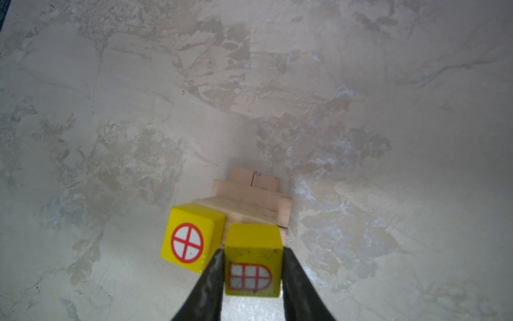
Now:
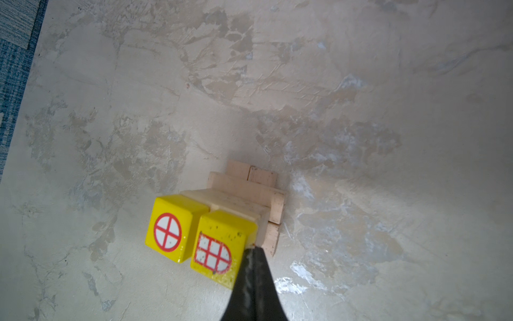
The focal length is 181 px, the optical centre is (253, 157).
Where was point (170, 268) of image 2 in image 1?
[167, 283]
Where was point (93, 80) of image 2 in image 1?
[70, 84]
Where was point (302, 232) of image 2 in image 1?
[305, 234]
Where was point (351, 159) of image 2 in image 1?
[348, 163]
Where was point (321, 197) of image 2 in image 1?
[322, 199]
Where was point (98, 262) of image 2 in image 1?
[80, 284]
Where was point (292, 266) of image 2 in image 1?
hidden
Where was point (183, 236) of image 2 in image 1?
[205, 245]
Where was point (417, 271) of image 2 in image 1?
[410, 260]
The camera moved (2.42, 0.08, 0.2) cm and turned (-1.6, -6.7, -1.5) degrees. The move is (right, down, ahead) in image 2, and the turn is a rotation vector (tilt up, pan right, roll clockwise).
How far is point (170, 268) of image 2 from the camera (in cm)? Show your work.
Match in image 1: (167, 283)
Lens distortion: small, but non-square pixels can throw off triangulation
Estimated depth ≈ 21.4 cm
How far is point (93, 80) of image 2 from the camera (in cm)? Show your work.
Match in image 1: (70, 84)
Lens distortion: small
With the camera's turn undone = (70, 84) rotated by (1.6, 6.7, 1.5) degrees = (109, 82)
Disparity in x = 109 − 93 = 16 px
Pixels from centre = 109 − 253 = -144 px
Depth = (focal length × move right − pixels from centre × move ahead) / disparity = (181 × 2.42 − (-144) × 0.2) / 16 = (438.02 − (-28.8)) / 16 = 466.82 / 16 = 29.2 cm
